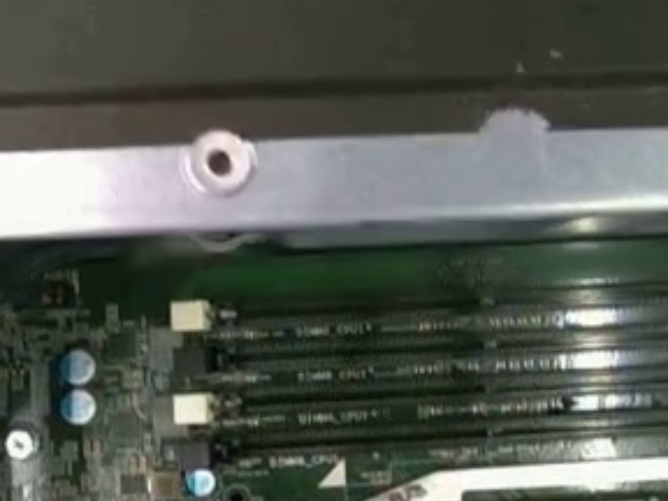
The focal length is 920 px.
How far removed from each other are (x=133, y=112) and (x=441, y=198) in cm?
2.5

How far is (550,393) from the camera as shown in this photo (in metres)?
0.225

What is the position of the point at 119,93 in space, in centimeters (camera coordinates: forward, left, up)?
(7.0, 1.7, 1.2)

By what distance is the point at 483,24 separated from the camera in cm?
7.3

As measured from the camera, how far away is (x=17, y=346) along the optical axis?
0.214 metres

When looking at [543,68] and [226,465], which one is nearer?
[543,68]

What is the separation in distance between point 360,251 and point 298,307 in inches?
0.80

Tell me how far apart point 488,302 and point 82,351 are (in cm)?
9.8

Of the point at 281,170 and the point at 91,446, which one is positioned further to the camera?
the point at 91,446

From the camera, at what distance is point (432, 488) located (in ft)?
0.724

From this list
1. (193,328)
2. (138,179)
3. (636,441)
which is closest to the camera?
(138,179)

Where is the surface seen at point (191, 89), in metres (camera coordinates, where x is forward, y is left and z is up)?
(0.071, 0.011, 0.012)

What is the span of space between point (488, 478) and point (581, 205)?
160mm

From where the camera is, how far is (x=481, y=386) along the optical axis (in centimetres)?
22.4

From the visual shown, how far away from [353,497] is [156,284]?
70 mm

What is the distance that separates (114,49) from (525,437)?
0.582 ft

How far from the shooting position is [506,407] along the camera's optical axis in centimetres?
22.4

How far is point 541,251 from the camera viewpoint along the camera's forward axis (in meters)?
0.228

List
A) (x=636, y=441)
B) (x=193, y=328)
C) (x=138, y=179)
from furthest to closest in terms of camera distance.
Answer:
(x=636, y=441) → (x=193, y=328) → (x=138, y=179)

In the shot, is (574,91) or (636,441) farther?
(636,441)

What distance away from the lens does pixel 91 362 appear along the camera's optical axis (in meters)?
0.207

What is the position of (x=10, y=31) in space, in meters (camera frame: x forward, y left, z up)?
(0.069, 0.025, 0.017)

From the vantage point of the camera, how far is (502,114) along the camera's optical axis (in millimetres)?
74
